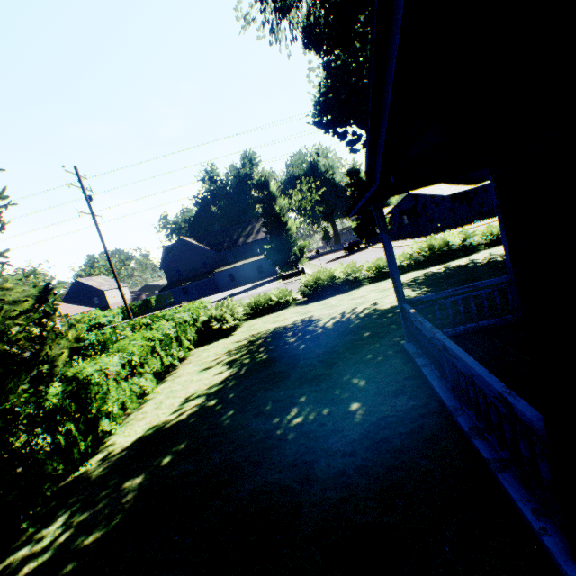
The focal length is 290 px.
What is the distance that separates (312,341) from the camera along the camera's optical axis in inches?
382

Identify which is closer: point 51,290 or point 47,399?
point 47,399

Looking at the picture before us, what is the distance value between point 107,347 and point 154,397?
1113 cm

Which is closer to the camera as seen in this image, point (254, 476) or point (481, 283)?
point (254, 476)

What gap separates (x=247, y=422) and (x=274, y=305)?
11400 mm

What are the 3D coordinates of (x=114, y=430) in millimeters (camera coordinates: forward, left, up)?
(6738, 4053, -3338)

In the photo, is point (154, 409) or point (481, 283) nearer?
point (481, 283)

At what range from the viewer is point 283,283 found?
102 ft

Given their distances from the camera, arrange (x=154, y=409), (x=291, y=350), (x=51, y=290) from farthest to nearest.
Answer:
(x=291, y=350) > (x=154, y=409) > (x=51, y=290)

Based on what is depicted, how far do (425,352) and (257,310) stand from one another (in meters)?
12.4

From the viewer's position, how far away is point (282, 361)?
28.6ft

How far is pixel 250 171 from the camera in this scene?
63.8 metres

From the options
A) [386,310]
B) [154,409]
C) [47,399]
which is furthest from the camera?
[386,310]

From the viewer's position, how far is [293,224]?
43281 millimetres

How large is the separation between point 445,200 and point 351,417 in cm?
4433

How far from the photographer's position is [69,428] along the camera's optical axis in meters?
6.03

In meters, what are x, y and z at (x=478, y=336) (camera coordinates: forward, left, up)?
(6.41, -4.23, -1.07)

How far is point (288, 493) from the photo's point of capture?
152 inches

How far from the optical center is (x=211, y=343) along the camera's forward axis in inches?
541

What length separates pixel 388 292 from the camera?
13297mm

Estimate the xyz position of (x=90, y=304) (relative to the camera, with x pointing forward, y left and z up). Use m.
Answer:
(68.62, 47.07, -3.97)

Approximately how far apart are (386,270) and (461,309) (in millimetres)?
10427

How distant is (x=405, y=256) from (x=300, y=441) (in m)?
14.7
